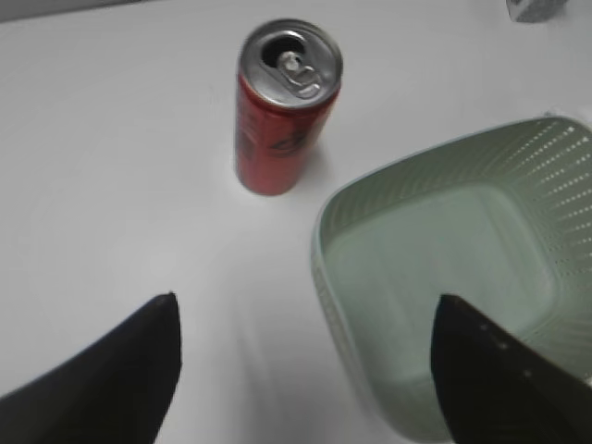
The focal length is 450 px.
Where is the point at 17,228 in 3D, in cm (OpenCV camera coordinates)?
(-20.6, 1.4, 33.6)

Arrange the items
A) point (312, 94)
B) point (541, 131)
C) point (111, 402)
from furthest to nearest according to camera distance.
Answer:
point (541, 131)
point (312, 94)
point (111, 402)

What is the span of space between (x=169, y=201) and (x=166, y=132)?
0.197 feet

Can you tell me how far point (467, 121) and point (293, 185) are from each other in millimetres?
174

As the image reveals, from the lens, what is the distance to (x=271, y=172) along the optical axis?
315 mm

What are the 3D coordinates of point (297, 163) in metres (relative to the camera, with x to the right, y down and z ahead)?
(-0.001, -0.031, 0.306)

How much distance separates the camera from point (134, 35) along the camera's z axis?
400 millimetres

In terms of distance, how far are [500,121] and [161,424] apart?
1.307ft

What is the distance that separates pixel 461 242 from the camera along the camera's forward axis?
0.38 metres

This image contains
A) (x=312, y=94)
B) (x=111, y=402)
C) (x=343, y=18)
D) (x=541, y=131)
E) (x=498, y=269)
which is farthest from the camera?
(x=343, y=18)

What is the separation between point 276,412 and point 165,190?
0.18 m

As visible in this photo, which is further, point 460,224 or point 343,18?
point 343,18

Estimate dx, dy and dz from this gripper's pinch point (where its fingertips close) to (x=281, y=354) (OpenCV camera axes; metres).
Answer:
(-0.015, 0.073, 0.210)

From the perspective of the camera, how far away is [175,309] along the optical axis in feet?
0.37

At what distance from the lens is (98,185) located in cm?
35.3

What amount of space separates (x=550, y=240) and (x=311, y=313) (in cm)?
20.3

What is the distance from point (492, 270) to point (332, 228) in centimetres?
13.7

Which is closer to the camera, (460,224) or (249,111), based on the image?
(249,111)

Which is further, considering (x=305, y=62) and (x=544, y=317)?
(x=544, y=317)

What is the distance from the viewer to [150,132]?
37.3 cm

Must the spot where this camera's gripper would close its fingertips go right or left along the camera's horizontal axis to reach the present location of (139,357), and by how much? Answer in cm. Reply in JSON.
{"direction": "left", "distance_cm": 3.5}

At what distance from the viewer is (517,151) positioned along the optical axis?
1.133ft

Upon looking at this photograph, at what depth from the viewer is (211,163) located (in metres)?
0.37

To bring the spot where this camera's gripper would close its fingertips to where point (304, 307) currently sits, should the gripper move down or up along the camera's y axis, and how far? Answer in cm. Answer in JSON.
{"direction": "down", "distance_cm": 4.2}

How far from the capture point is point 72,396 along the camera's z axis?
0.07m

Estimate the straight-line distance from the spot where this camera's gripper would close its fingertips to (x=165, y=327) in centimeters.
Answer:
3.6

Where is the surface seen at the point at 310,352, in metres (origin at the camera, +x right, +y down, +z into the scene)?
(0.008, 0.105, 0.333)
